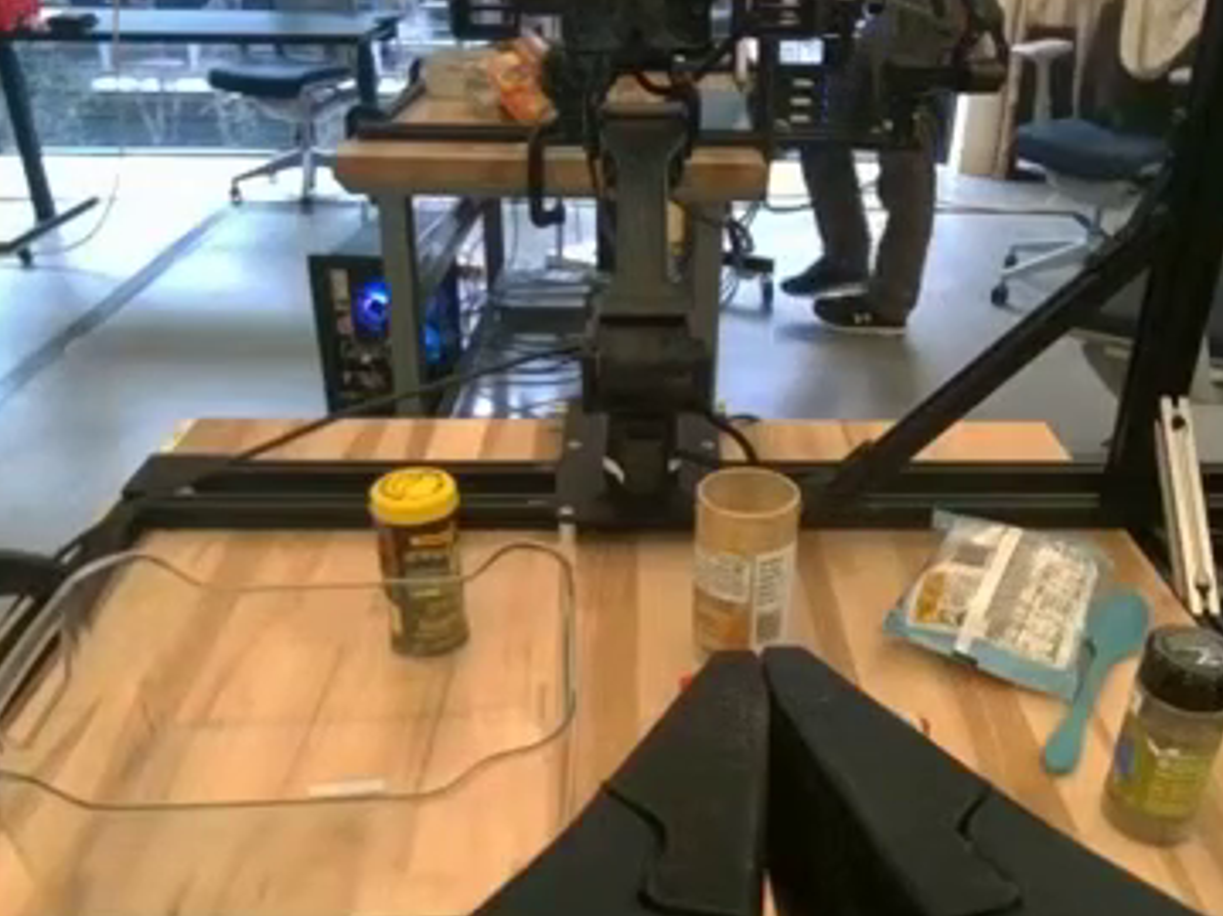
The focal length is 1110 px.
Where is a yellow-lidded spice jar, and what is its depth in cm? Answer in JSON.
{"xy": [417, 492], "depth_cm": 64.1}
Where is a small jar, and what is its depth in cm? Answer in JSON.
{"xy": [1190, 662], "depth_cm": 50.6}
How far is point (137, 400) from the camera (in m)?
3.053
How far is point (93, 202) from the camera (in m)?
4.528
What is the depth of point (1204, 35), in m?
0.666
